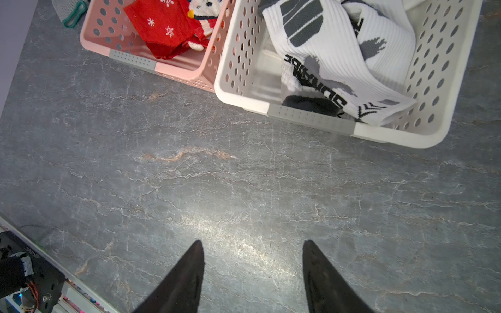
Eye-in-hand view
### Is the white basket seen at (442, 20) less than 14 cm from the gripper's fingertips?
no

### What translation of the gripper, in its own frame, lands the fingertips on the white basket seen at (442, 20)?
right by 18.7 cm / up by 12.0 cm / forward by 14.8 cm

